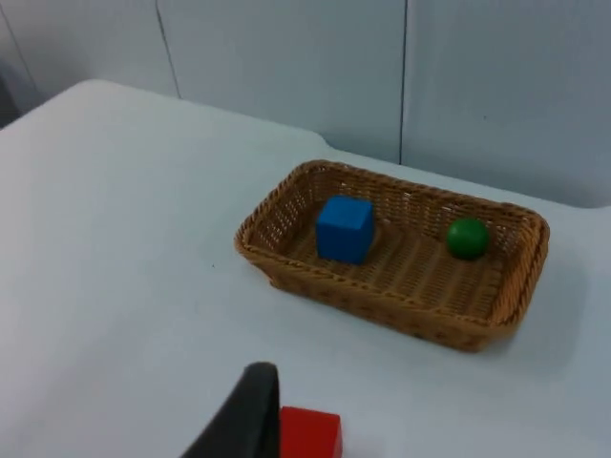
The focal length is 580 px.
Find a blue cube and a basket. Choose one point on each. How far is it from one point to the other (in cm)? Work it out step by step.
Blue cube: pixel (345, 223), depth ≈ 61.4 cm
Basket: pixel (459, 304), depth ≈ 59.3 cm
Gap in the image plane ≈ 14.2 cm
Depth gap = 61.4 - 59.3 = 2.1 cm
Distance = sqrt(gap in the image plane^2 + depth gap^2) = sqrt(14.2^2 + 2.1^2) = 14.4 cm
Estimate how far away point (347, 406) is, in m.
0.530
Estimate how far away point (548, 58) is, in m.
0.648
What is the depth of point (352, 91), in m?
0.810
